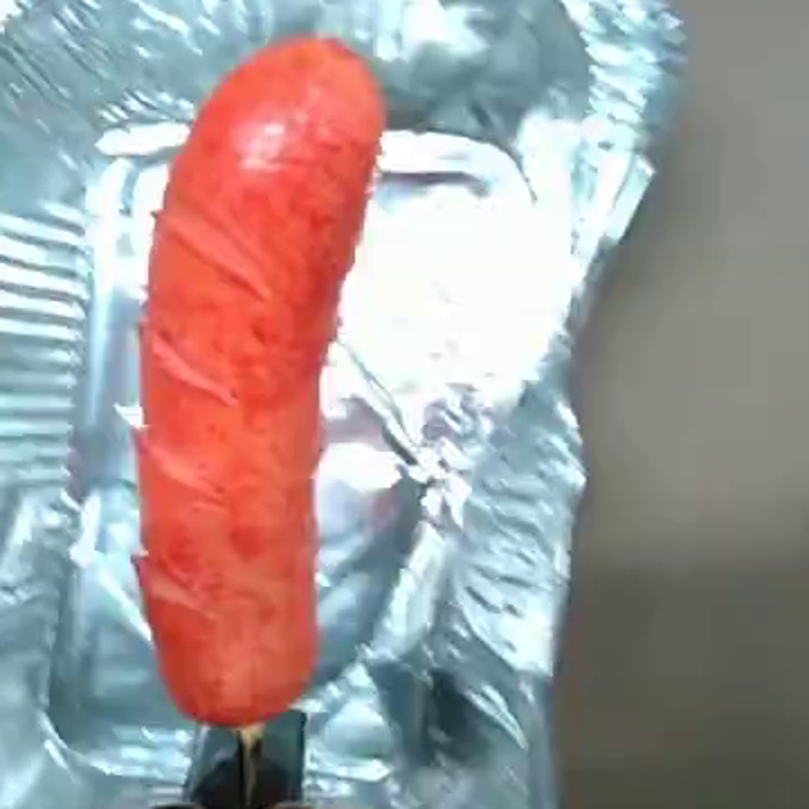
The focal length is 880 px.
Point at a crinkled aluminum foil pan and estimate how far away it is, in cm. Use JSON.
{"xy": [495, 405], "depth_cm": 18.6}
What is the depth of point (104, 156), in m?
0.208
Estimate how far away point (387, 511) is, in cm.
20.8
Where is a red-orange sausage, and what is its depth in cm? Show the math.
Location: (246, 374)
Endpoints: (199, 719), (286, 41)
Apparent size = √((286 - 199)² + (719 - 41)²) = 684 px
Real size ≈ 8.2 cm
Depth = focal length · real size / apparent size = 880 · 8.2 / 684 = 10.5 cm
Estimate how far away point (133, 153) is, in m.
0.210
